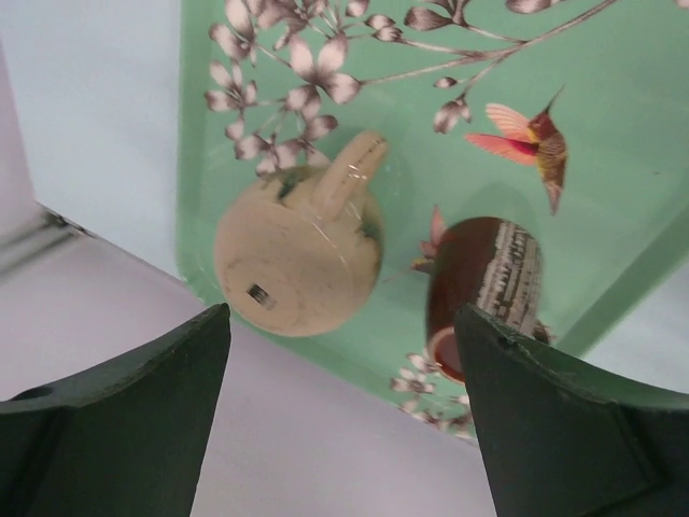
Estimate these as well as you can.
### Camera-to-spot at (377, 309) range, in cm?
32.8 cm

### Give the depth of the spot at (248, 305) relative to the camera. Measure in cm.
24.0 cm

### How far off is the spot at (248, 305) from the spot at (377, 309), in cm?
12.0 cm

### Where along the depth axis is the spot at (135, 374), counting from the camera, in cm?
8.6 cm

### Is it the case that the spot at (178, 415) is closer to the camera than the spot at (142, 24)?
Yes

